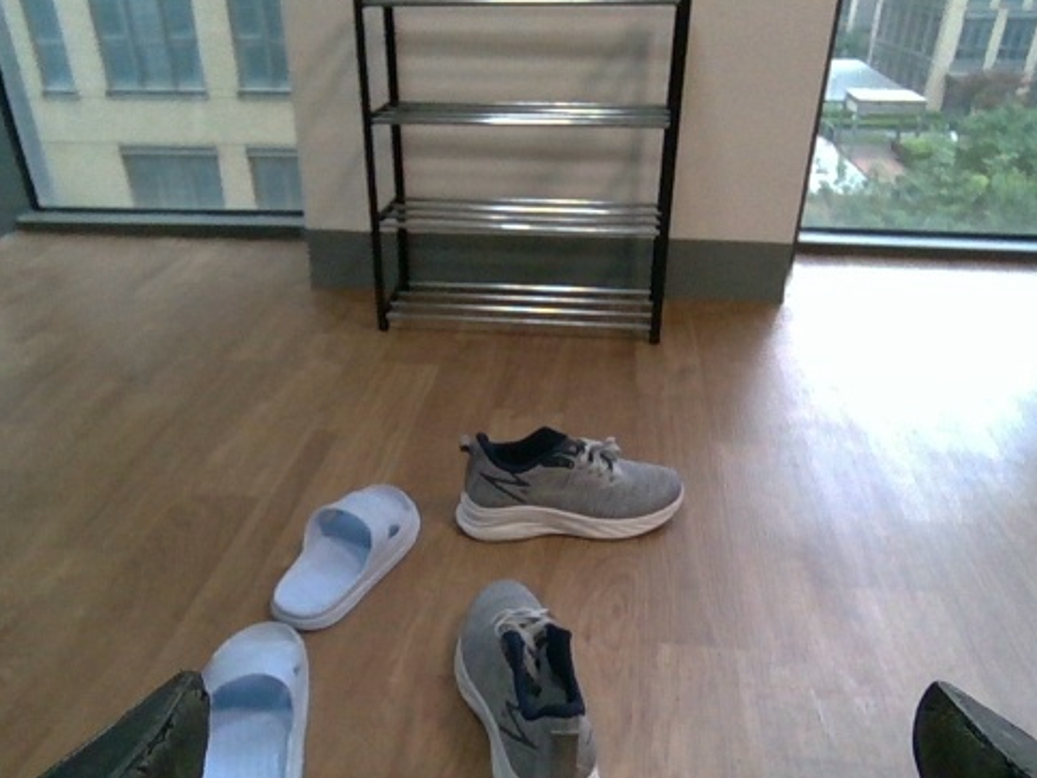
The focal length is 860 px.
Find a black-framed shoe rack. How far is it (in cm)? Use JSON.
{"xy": [633, 303], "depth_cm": 160.7}
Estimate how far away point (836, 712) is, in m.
0.77
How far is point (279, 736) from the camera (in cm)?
70.7
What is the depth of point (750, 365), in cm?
141.1
